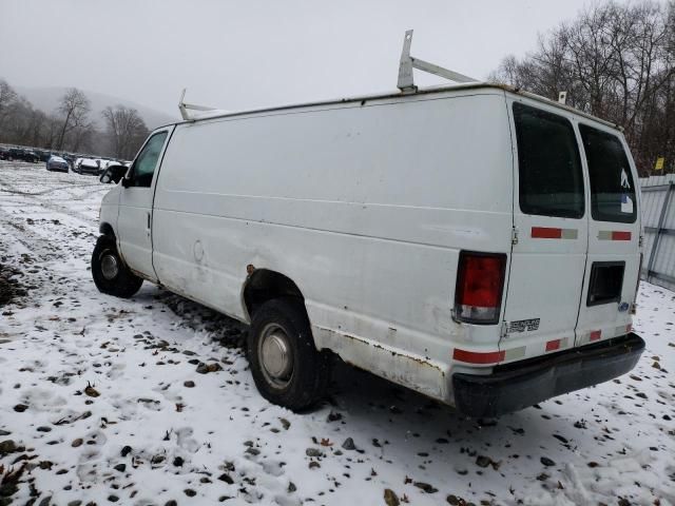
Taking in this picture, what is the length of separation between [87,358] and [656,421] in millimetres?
5021

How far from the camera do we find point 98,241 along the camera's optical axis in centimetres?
631

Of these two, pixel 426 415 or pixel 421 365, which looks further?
pixel 426 415

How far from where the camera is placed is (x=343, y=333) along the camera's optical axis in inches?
122

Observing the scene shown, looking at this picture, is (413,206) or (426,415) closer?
(413,206)

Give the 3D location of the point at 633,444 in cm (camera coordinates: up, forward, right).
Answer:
(-150, 371, 232)

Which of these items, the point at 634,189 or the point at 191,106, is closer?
the point at 634,189

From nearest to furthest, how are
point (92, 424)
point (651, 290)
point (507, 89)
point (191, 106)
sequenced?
1. point (507, 89)
2. point (92, 424)
3. point (191, 106)
4. point (651, 290)

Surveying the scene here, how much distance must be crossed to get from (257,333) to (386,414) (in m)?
1.20

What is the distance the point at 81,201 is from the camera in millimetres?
18906

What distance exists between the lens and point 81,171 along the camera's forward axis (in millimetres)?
43781

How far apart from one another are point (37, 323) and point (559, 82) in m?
38.4

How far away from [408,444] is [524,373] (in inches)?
43.3

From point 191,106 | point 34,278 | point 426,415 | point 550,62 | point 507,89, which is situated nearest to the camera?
point 507,89

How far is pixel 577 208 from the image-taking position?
2.97m

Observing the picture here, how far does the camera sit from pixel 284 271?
11.6ft

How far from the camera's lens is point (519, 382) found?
2607mm

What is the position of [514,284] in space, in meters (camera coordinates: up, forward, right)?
(-0.17, 2.60, 0.97)

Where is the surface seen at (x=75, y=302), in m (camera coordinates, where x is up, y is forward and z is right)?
(-0.59, 5.70, -3.16)

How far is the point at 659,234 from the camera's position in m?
10.6

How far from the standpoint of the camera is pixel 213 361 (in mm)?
4434

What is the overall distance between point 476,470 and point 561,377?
848 mm

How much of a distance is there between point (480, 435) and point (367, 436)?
0.89 meters
